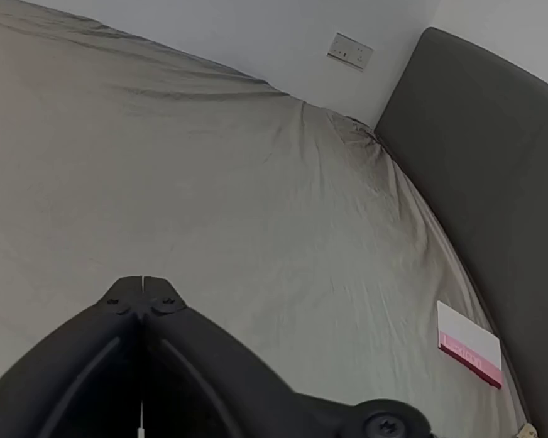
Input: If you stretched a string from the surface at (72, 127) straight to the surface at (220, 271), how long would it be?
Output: Approximately 395 mm.
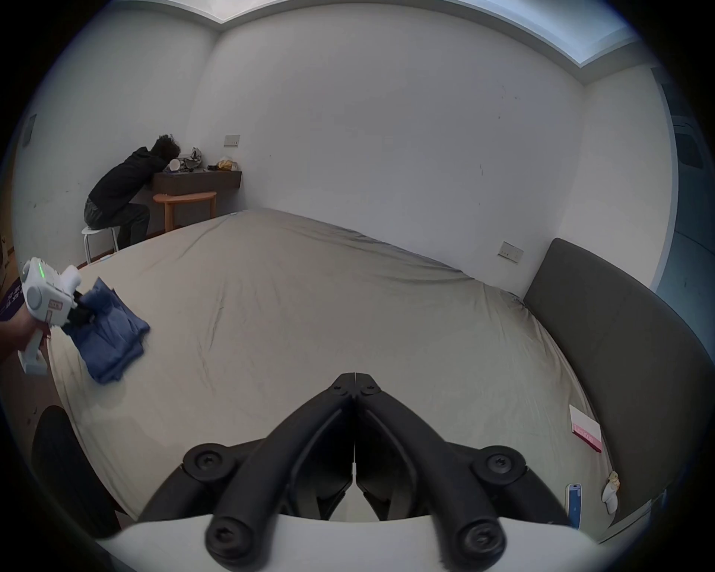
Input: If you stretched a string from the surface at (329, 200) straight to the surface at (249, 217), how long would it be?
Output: Approximately 517 mm.
